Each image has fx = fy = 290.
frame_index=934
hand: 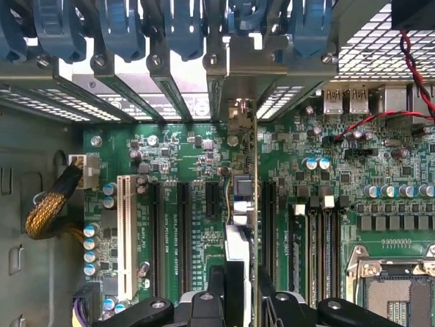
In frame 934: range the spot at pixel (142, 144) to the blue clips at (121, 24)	129 mm
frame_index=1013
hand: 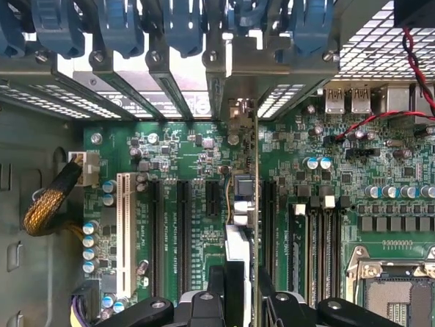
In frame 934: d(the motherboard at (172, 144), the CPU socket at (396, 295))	198 mm
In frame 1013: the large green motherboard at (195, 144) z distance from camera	212 mm
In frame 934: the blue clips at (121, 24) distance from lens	88 mm
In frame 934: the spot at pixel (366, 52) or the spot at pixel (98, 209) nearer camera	the spot at pixel (366, 52)
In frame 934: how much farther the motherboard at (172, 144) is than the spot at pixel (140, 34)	118 mm
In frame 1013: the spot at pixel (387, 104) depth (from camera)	184 mm
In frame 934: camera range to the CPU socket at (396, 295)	209 mm
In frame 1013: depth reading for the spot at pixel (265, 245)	209 mm
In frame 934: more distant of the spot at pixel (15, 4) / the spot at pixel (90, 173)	the spot at pixel (90, 173)
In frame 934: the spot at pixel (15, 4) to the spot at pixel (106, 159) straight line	131 mm
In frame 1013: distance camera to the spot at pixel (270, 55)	101 mm
